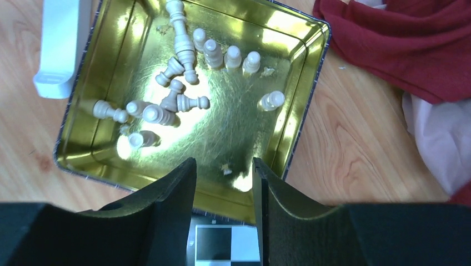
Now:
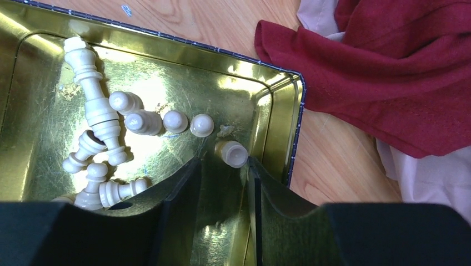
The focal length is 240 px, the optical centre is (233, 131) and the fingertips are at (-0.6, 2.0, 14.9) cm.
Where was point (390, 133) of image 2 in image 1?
[412, 83]
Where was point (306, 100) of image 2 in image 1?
[348, 52]
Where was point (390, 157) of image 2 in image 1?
[411, 112]
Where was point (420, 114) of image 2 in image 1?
[437, 67]
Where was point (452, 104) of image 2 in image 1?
[465, 59]
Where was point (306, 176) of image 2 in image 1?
[339, 119]
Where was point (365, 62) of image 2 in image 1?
[398, 22]
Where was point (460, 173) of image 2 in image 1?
[470, 125]
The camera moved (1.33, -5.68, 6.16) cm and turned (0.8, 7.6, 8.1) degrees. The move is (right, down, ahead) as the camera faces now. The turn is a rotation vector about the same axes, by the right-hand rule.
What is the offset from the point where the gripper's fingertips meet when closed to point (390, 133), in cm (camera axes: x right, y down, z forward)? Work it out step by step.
Match in image 1: (412, 83)
Lens distortion: small
Without the rotation = (412, 83) rotated by (-0.8, -7.6, -8.1) degrees = (359, 70)
Parallax in y = 70 − 133 = -63 px
Pixels from centre = 70 − 131 = -61 px
Depth = (focal length × move down − pixels from centre × move ahead) ÷ parallax = (240 × (-5.68) − (-61) × 6.16) ÷ (-63) = (-1363.2 − (-375.76)) ÷ (-63) = -987.44 ÷ (-63) = 15.7 cm
Right of the camera ≈ 10.5 cm
Down from the camera ≈ 0.1 cm
Offset = (right, down, depth) − fingertips = (10.5, 0.1, 15.7) − (-0.6, 2.0, 14.9) = (11.1, -1.9, 0.8) cm
Between the fingers? no
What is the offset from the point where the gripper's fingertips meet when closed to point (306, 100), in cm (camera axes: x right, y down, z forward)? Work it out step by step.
Match in image 1: (348, 52)
Lens distortion: small
Without the rotation = (348, 52) rotated by (-0.8, -7.6, -8.1) degrees = (300, 47)
Parallax in y = 47 − 100 = -53 px
Pixels from centre = 47 − 131 = -84 px
Depth = (focal length × move down − pixels from centre × move ahead) ÷ parallax = (240 × (-5.68) − (-84) × 6.16) ÷ (-53) = (-1363.2 − (-517.44)) ÷ (-53) = -845.76 ÷ (-53) = 16.0 cm
Right of the camera = (x − centre x) × depth ÷ focal length = (306 − 233) × 16.0 ÷ 240 = 4.9 cm
Down from the camera = (y − centre y) × depth ÷ focal length = (100 − 131) × 16.0 ÷ 240 = -2.1 cm
Offset = (right, down, depth) − fingertips = (4.9, -2.1, 16.0) − (-0.6, 2.0, 14.9) = (5.5, -4.1, 1.1) cm
Between the fingers? no
